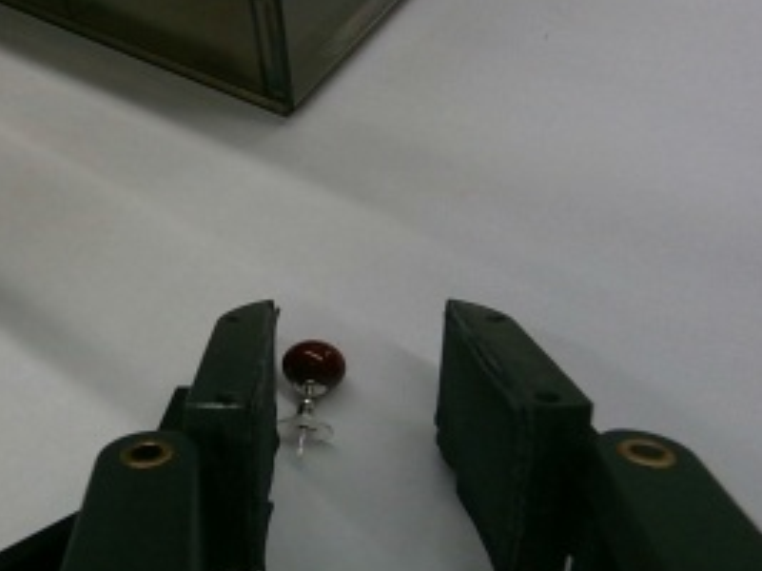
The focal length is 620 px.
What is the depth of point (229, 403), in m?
0.070
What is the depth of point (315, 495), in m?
0.106
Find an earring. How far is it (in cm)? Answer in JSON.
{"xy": [315, 361], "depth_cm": 11.1}
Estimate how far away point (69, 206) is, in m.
0.148
